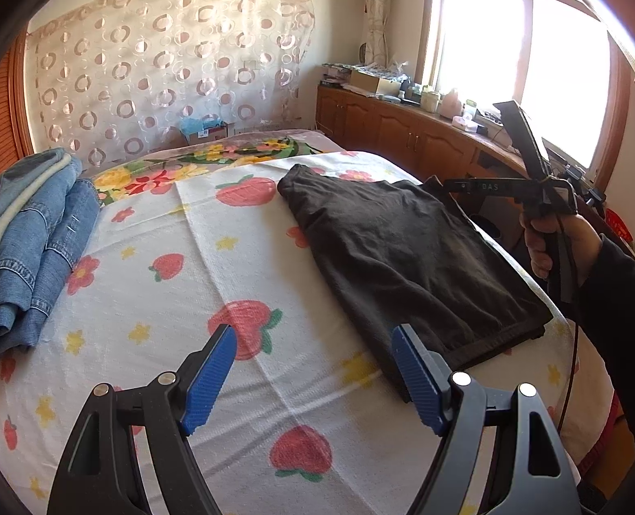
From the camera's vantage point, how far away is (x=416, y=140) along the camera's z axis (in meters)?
1.379

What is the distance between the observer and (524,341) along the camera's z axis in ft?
0.584

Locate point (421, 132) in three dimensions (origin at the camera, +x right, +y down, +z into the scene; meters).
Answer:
(0.635, -0.770, 1.326)

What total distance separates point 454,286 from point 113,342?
11.99 inches

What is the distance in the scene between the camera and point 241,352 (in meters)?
0.160

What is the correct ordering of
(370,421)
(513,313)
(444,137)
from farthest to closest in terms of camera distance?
(444,137)
(513,313)
(370,421)

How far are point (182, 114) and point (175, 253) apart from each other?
1913 mm

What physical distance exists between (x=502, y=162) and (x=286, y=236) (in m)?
1.280

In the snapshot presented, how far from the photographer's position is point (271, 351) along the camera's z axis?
0.163m

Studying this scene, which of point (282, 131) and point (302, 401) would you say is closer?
point (302, 401)

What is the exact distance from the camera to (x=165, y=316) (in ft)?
0.559

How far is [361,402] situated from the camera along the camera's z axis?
14.2cm

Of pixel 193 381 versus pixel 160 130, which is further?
pixel 160 130

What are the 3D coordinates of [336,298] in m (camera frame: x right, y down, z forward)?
(0.015, 0.033, 0.201)

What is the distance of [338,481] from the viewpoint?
0.102 metres

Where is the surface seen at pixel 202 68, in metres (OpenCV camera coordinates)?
(-0.843, -1.426, 1.356)

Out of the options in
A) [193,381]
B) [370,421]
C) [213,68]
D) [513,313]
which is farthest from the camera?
[213,68]

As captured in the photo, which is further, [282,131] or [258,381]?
[282,131]

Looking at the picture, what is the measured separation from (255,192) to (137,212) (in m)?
0.163

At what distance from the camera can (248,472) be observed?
0.332 ft

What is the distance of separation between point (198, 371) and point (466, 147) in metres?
1.493

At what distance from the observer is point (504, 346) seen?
0.169 metres

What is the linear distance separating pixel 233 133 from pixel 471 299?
6.664 feet
